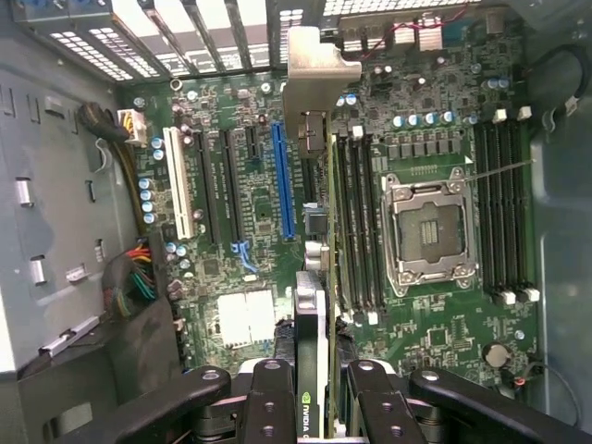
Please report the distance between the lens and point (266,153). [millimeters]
I'd say 299mm.
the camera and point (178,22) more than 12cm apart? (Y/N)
Y
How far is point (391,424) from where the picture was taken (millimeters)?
Around 77mm.
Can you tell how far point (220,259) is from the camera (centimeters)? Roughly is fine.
Roughly 31cm from the viewpoint.
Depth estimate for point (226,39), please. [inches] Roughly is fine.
I'd estimate 9in.
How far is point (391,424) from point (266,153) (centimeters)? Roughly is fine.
Around 25cm.
